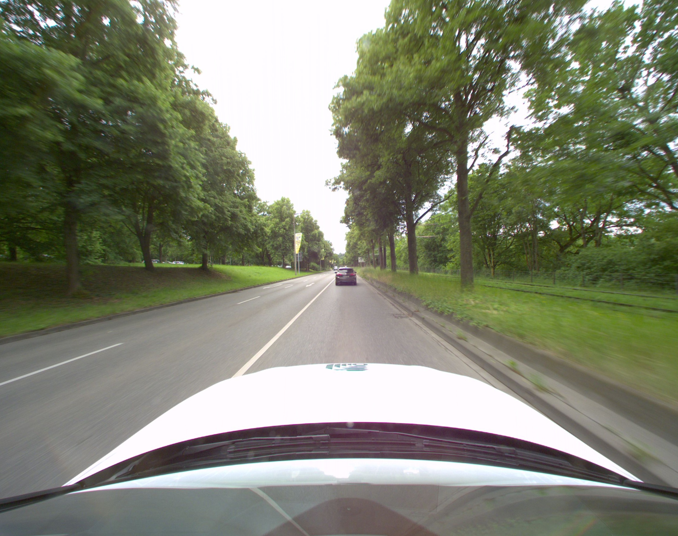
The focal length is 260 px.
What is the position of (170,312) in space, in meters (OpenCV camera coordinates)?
(-6.63, 1.71, 10.26)

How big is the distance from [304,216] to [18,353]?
67.0m

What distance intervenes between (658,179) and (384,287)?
16687 millimetres

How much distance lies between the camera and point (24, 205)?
26.0ft

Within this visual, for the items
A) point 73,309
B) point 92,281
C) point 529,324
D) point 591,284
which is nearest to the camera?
point 529,324

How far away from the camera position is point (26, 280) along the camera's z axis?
1155cm

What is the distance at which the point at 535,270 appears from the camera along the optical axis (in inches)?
991

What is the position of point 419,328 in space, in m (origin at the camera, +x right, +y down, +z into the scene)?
(1.97, 1.44, 6.22)

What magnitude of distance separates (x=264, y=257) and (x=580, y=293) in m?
74.4

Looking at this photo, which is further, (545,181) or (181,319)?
(181,319)

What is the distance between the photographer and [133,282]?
16.1m

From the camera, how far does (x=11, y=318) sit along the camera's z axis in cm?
797

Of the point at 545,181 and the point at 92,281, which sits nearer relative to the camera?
the point at 545,181

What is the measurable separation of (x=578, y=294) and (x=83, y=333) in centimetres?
1914

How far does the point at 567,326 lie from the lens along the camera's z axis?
11.3 ft

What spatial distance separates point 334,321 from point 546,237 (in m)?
29.7

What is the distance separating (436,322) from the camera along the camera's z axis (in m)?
6.16

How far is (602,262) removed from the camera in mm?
17800

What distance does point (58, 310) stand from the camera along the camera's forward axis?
9.32 meters

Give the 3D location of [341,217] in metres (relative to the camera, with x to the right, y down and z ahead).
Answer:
(0.25, -4.96, 25.57)

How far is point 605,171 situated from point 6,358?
474 inches

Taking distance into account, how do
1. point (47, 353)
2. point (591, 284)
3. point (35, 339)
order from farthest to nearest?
1. point (591, 284)
2. point (35, 339)
3. point (47, 353)

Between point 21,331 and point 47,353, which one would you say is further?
point 21,331
